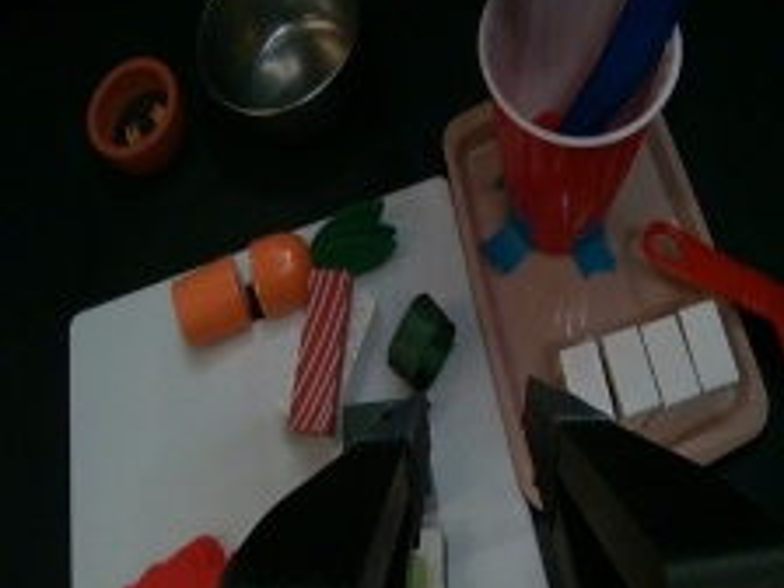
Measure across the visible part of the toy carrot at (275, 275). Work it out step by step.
Physical size ≈ 13.3 cm
Edges: (180, 314), (394, 228)
Size in the image = √((394 − 180)² + (314 − 228)²) = 231 px
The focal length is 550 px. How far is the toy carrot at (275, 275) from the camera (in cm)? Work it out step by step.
Depth = focal length × physical size / size in the image = 550 × 13.3 / 231 = 31.7 cm
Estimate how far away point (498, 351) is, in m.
0.325
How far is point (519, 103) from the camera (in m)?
0.328
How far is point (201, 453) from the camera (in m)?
0.328
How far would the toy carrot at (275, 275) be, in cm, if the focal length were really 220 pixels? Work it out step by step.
Depth = focal length × physical size / size in the image = 220 × 13.3 / 231 = 12.7 cm
